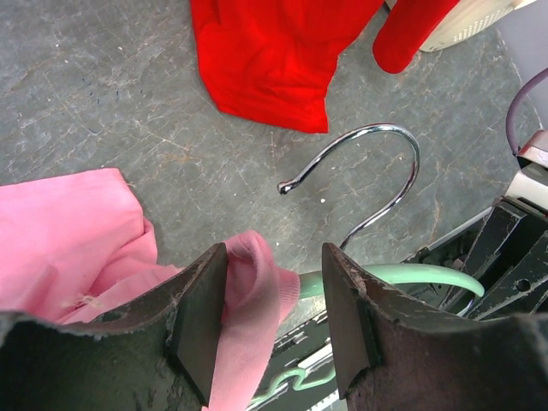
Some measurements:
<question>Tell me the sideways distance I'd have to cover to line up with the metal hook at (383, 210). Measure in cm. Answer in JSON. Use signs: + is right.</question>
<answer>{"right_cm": 17.3}</answer>
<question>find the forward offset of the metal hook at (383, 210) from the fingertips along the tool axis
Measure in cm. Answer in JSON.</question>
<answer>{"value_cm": 25.8}</answer>
